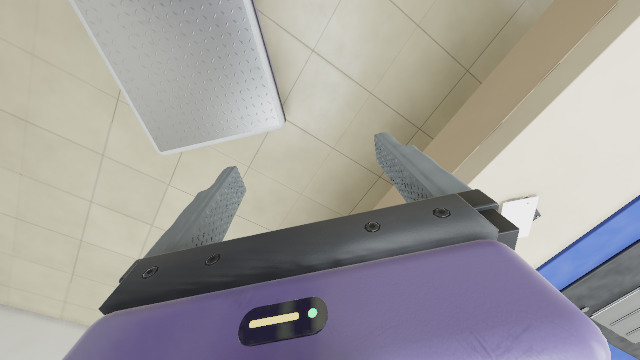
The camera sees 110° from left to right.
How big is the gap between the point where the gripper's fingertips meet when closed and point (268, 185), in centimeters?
103.5

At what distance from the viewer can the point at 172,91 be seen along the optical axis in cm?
79.0

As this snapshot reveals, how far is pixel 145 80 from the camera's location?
77.0 cm

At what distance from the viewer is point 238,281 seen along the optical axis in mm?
61

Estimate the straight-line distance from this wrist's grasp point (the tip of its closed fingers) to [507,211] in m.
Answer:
0.40

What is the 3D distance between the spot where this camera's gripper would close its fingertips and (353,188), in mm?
1055

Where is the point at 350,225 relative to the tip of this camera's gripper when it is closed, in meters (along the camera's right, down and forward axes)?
(0.020, 0.028, -0.114)

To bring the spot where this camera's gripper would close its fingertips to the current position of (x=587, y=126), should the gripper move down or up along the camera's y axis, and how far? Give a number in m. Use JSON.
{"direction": "up", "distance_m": 0.067}

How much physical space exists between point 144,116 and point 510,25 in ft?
4.78

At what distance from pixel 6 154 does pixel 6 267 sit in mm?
806

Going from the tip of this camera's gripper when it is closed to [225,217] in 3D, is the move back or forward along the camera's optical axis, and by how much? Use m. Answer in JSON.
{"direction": "back", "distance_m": 0.039}

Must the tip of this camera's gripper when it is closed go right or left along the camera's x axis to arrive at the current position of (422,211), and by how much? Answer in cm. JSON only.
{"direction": "right", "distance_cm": 4.1}

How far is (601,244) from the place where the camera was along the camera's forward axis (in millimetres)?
444

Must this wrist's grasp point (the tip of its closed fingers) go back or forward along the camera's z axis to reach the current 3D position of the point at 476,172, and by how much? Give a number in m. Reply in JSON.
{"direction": "forward", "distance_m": 0.189}

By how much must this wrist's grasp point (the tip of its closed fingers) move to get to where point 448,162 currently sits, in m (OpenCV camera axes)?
(0.257, -0.020, 0.253)

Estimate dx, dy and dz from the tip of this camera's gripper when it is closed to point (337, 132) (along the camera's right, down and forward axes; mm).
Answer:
(93, -212, 894)

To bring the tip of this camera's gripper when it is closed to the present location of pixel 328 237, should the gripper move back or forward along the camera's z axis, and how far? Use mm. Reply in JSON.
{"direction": "back", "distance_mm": 116}

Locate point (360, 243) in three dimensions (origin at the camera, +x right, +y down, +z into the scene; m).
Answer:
(0.011, 0.018, 0.064)

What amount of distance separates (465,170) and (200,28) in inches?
33.01

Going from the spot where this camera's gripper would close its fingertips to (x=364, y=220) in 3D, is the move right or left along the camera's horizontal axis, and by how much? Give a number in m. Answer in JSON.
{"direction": "right", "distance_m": 0.024}
